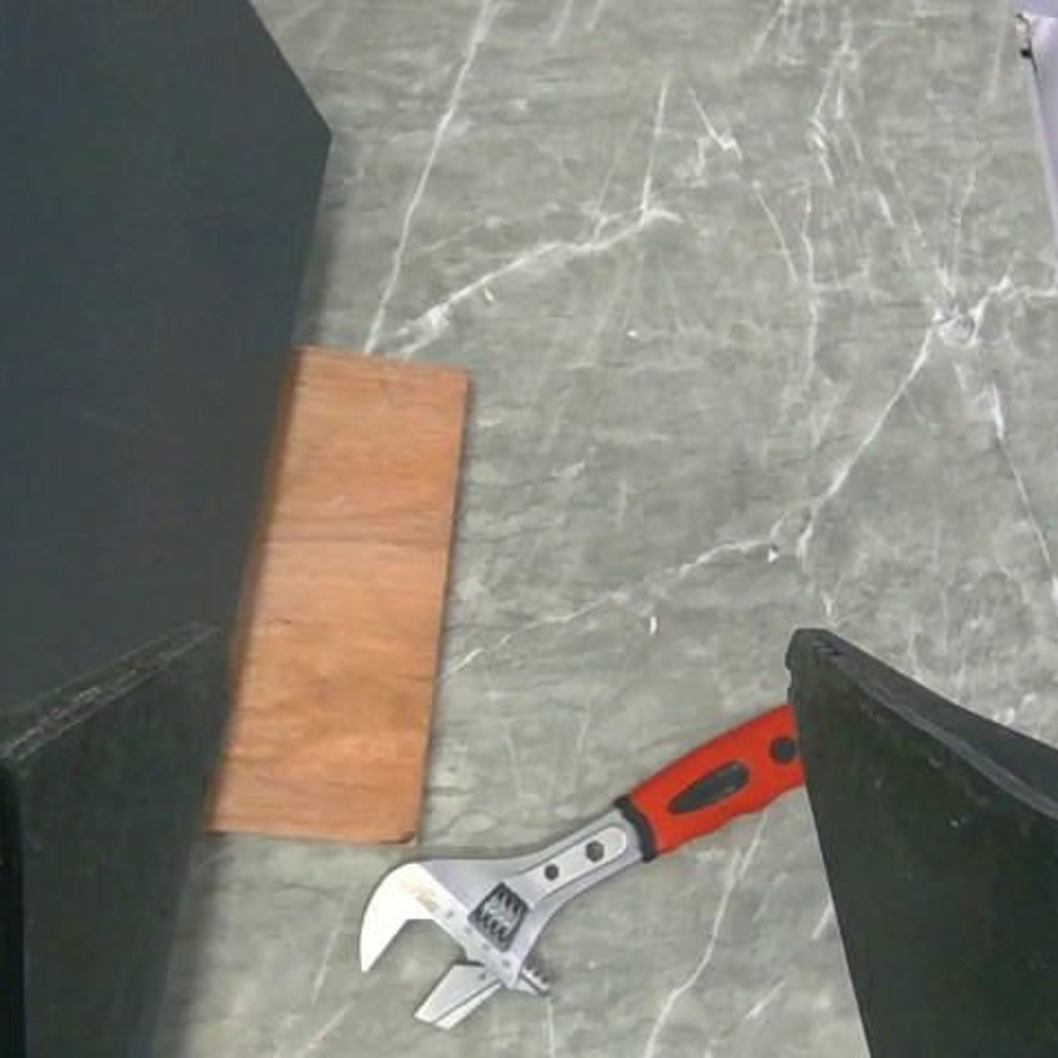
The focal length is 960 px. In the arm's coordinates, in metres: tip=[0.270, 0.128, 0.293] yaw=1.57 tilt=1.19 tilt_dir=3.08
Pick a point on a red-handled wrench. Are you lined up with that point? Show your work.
Red-handled wrench: at (578, 871)
Where the gripper would land if lowered vertically: (437, 767)
Gap right in the picture ≈ 0.061 m
Gap up in the picture ≈ -0.043 m
Picture right, in the arm's axes = (cos(yaw), sin(yaw)) = (cos(1.57), sin(1.57)) = (0.001, 1.000)
Picture up, in the arm's axes = (-sin(yaw), cos(yaw)) = (-1.000, 0.001)
Move = gap right * picture right + gap up * picture up = 0.061 * (0.001, 1.000) + (-0.043) * (-1.000, 0.001) = (0.043, 0.061) m
New position = tip + move = (0.270, 0.128) + (0.043, 0.061) = (0.313, 0.189) m
Length of the move = sqrt(0.043^2 + 0.061^2) = 0.075 m
Lined up (within 0.02 m)? 0.075 >= 0.02, so no
